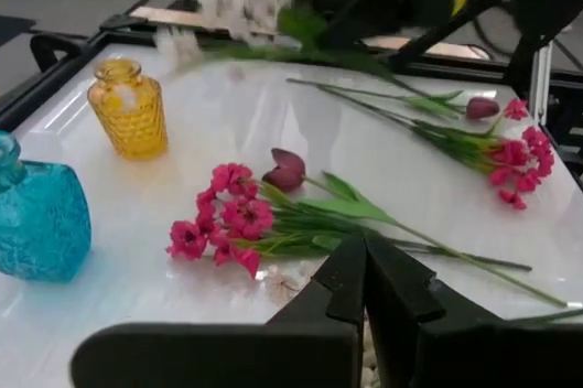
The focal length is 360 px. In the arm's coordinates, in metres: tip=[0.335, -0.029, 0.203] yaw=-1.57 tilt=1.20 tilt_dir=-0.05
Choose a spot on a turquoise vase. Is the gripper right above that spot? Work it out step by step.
Turquoise vase: at (30, 205)
Spot straight below the gripper: below the picture
Gap right in the picture ≈ -0.212 m
Gap up in the picture ≈ 0.114 m
Picture right, in the arm's axes = (cos(yaw), sin(yaw)) = (cos(-1.57), sin(-1.57)) = (0.001, -1.000)
Picture up, in the arm's axes = (-sin(yaw), cos(yaw)) = (1.000, 0.001)
Move = gap right × picture right + gap up × picture up = -0.212 × (0.001, -1.000) + 0.114 × (1.000, 0.001) = (0.114, 0.212) m
Goal = tip + move = (0.335, -0.029) + (0.114, 0.212) = (0.449, 0.183) m
Length of the move = √(0.114² + 0.212²) = 0.241 m
Lined up (within 0.02 m)? 0.241 ≥ 0.02, so no
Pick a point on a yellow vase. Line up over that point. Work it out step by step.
Yellow vase: at (125, 92)
Spot straight below the gripper: below the picture
Gap right in the picture ≈ -0.221 m
Gap up in the picture ≈ 0.292 m
Picture right, in the arm's axes = (cos(yaw), sin(yaw)) = (cos(-1.57), sin(-1.57)) = (0.001, -1.000)
Picture up, in the arm's axes = (-sin(yaw), cos(yaw)) = (1.000, 0.001)
Move = gap right × picture right + gap up × picture up = -0.221 × (0.001, -1.000) + 0.292 × (1.000, 0.001) = (0.292, 0.221) m
Goal = tip + move = (0.335, -0.029) + (0.292, 0.221) = (0.627, 0.192) m
Length of the move = √(0.292² + 0.221²) = 0.366 m
Lined up before the move (within 0.02 m)? 0.366 ≥ 0.02, so no
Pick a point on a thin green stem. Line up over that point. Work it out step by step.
Thin green stem: at (553, 300)
Spot straight below the gripper: below the picture
Gap right in the picture ≈ 0.233 m
Gap up in the picture ≈ 0.122 m
Picture right, in the arm's axes = (cos(yaw), sin(yaw)) = (cos(-1.57), sin(-1.57)) = (0.001, -1.000)
Picture up, in the arm's axes = (-sin(yaw), cos(yaw)) = (1.000, 0.001)
Move = gap right × picture right + gap up × picture up = 0.233 × (0.001, -1.000) + 0.122 × (1.000, 0.001) = (0.122, -0.233) m
Goal = tip + move = (0.335, -0.029) + (0.122, -0.233) = (0.457, -0.262) m
Length of the move = √(0.122² + (-0.233)²) = 0.263 m
Lined up before the move (within 0.02 m)? 0.263 ≥ 0.02, so no
